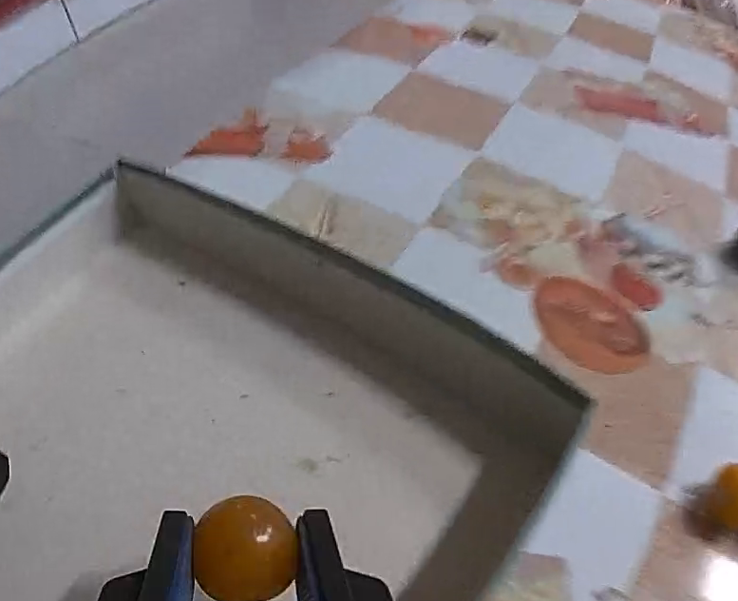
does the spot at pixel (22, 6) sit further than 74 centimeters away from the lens yep
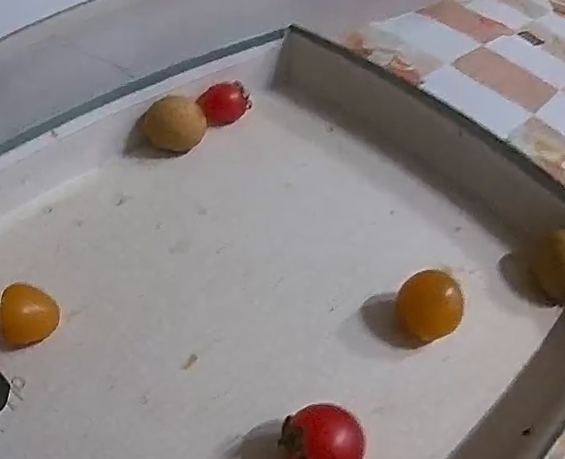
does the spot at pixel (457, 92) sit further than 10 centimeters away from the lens yep
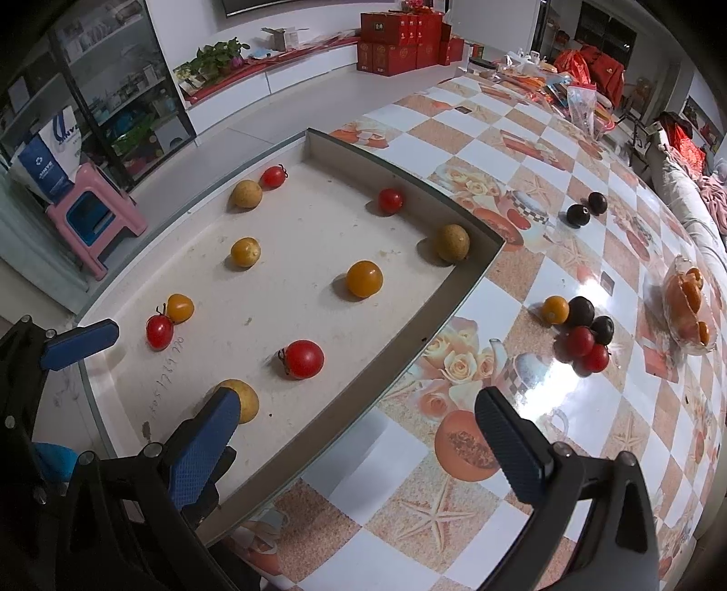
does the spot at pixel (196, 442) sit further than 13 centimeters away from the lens nope
